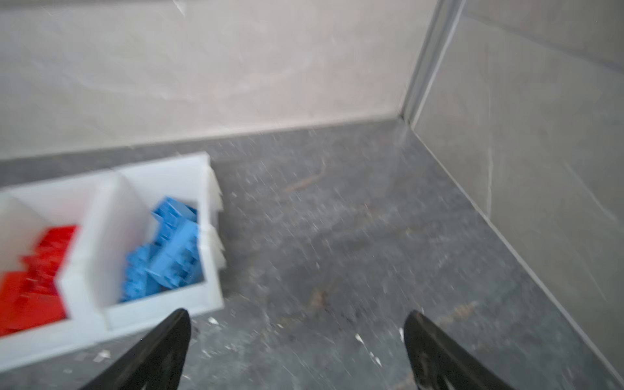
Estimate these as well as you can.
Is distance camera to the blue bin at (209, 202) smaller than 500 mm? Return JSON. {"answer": true}
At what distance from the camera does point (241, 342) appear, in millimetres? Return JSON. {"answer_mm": 232}
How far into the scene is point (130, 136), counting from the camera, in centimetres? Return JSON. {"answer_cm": 47.0}
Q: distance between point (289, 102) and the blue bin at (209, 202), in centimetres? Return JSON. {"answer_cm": 31.1}
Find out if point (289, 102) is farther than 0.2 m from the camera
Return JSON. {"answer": true}
